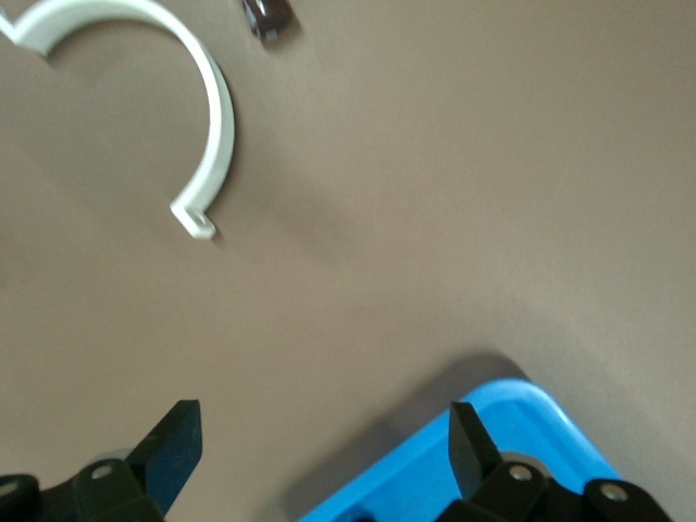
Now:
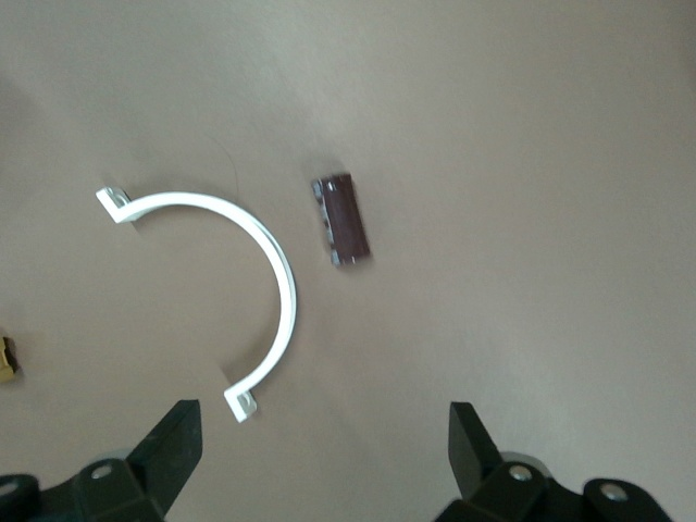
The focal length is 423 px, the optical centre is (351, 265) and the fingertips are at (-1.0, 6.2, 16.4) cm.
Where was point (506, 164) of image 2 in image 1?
out of view
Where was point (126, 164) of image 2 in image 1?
out of view
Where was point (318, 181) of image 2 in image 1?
out of view
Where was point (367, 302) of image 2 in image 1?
[304, 81]
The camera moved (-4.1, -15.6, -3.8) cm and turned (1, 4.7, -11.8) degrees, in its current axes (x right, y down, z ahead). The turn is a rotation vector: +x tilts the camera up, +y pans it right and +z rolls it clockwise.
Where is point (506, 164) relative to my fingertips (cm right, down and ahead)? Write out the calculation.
Same point in image 1: out of view, so can't triangulate
Depth ≈ 31.2 cm
Right of the camera = (x - centre x) × depth / focal length = (506 - 351) × 31.2 / 423 = 11.4 cm
Down from the camera = (y - centre y) × depth / focal length = (164 - 265) × 31.2 / 423 = -7.4 cm
From the fingertips = (right, down, depth) - fingertips = (11.4, -7.4, 31.2) - (-1.0, 6.2, 16.4) = (12.4, -13.6, 14.8) cm
Would closing now pinch that exact spot? no
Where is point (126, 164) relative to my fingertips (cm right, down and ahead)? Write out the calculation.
Same point in image 1: out of view, so can't triangulate
Depth ≈ 32.0 cm
Right of the camera ≈ -17.2 cm
Down from the camera ≈ -7.7 cm
From the fingertips = (right, down, depth) - fingertips = (-17.2, -7.7, 32.0) - (-1.0, 6.2, 16.4) = (-16.2, -13.9, 15.6) cm
Would closing now pinch that exact spot? no
